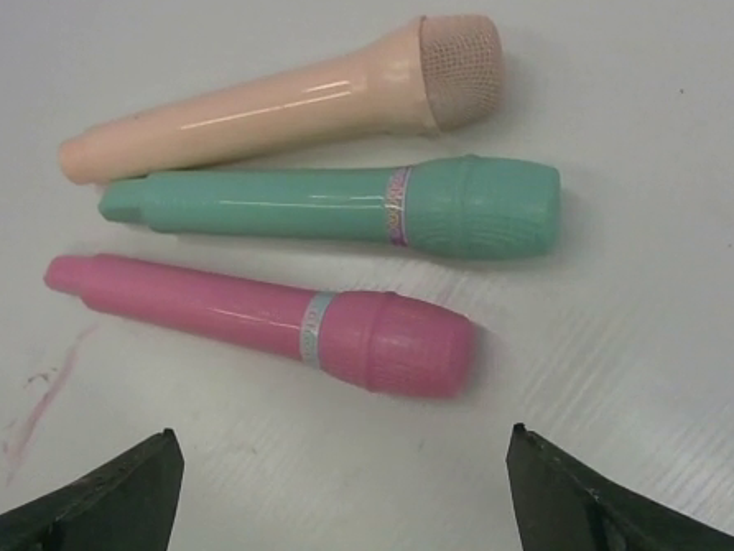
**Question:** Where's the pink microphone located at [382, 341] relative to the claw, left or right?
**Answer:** right

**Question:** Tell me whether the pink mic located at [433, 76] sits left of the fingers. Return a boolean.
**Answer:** false

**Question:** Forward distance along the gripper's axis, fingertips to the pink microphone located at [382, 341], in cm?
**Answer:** 10.1 centimeters

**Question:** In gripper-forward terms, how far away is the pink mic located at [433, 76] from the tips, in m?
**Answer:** 0.178 meters

